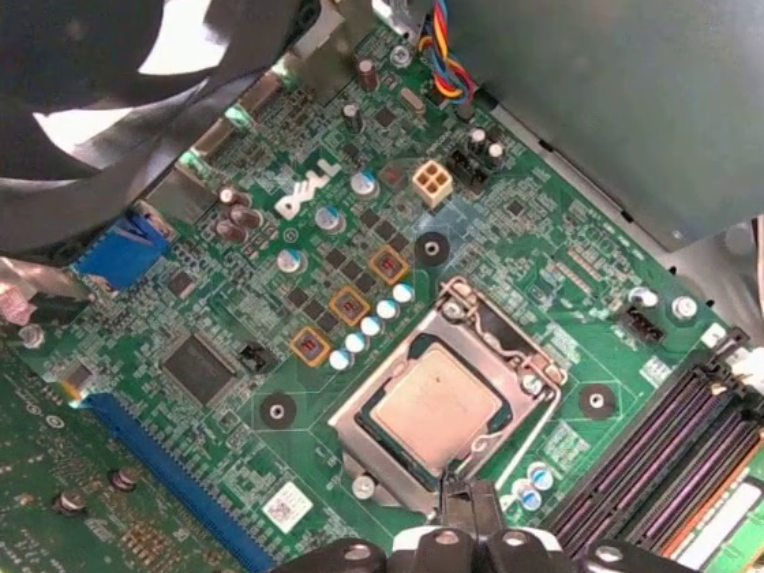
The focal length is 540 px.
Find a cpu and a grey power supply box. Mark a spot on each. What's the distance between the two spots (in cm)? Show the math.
Cpu: at (434, 415), depth ≈ 17.3 cm
Grey power supply box: at (655, 81), depth ≈ 12.9 cm
Offset in the image plane ≈ 10.5 cm
Depth offset = 17.3 − 12.9 = 4.4 cm
Distance = √(offset in the image plane² + depth offset²) = √(10.5² + 4.4²) = 11.4 cm
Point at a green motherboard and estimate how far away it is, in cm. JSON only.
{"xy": [546, 250], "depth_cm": 18.6}
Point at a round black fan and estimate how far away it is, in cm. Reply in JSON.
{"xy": [82, 81], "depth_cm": 9.9}
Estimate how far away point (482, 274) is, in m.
0.185
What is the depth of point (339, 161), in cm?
18.9
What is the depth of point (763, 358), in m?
0.162
